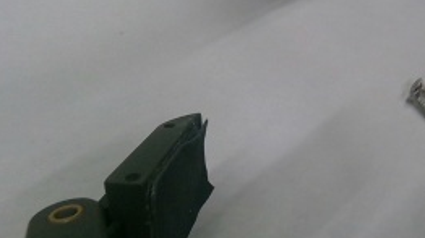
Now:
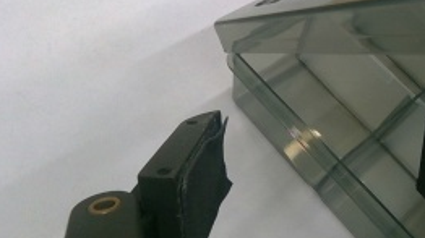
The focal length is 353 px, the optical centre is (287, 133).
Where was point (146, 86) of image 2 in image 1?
out of view
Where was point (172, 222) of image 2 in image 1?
on the gripper
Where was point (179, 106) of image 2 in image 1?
out of view
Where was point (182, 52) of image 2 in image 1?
out of view
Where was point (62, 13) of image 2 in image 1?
out of view
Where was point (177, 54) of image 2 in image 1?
out of view
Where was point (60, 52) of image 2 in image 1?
out of view
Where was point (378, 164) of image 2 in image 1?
out of view
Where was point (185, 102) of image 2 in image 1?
out of view
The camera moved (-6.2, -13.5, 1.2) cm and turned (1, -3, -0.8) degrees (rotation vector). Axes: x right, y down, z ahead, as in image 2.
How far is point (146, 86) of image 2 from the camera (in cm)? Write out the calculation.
Same point in image 1: out of view, so can't triangulate
Depth by eye ≈ 17.6 cm
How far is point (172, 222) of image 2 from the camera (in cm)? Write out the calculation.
Same point in image 1: it moves with the camera, so can't triangulate
Depth by eye ≈ 7.3 cm
